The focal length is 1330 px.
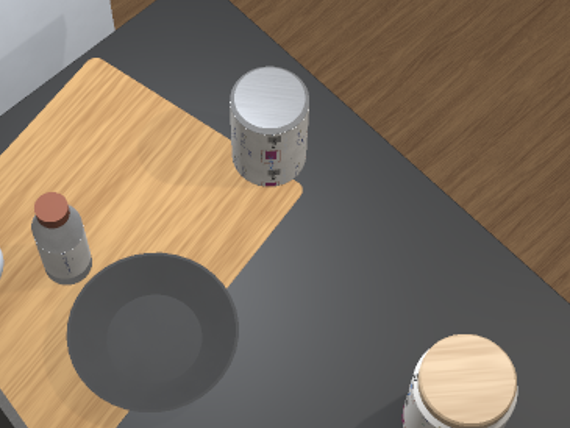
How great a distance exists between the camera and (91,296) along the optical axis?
1.239 m

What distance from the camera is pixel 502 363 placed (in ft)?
3.653

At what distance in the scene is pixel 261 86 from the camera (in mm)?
1240

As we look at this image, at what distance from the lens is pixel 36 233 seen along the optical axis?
46.85 inches

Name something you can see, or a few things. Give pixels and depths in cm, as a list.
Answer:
- can [269,125]: 122.1 cm
- plate [152,331]: 124.0 cm
- jar [459,400]: 109.8 cm

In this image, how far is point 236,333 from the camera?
1220 mm

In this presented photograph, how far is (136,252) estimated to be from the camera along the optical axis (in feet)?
4.205

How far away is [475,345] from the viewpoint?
112.0 centimetres
